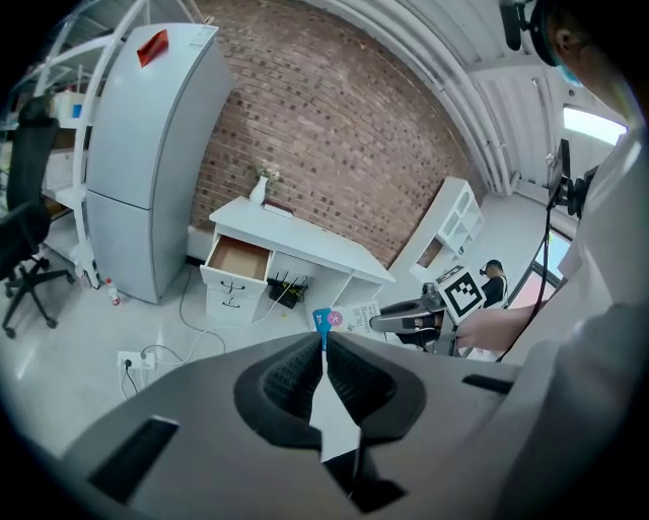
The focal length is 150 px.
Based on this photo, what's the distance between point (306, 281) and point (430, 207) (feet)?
roughly 5.8 feet
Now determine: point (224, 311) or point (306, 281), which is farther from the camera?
That would be point (306, 281).
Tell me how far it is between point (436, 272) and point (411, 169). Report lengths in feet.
Looks like 5.1 feet.
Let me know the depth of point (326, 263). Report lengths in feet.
Its depth is about 3.1 feet.
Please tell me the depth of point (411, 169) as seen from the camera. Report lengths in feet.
The camera is 4.7 feet from point (411, 169).
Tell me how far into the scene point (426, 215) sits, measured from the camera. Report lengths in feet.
Roughly 5.6 feet.
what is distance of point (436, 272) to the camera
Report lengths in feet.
The depth is 6.7 feet.
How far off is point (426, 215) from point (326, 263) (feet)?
The distance is about 5.2 feet.
